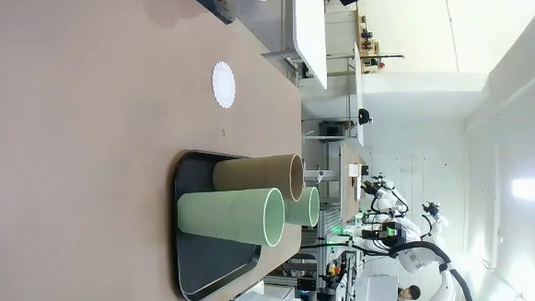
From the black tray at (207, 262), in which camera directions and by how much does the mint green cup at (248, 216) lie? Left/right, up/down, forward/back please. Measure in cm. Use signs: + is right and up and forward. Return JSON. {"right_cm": 9.9, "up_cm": 9.9, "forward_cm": -16.8}
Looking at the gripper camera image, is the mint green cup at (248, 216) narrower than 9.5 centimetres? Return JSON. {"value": true}
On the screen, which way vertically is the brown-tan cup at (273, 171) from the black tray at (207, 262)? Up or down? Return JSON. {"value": "up"}
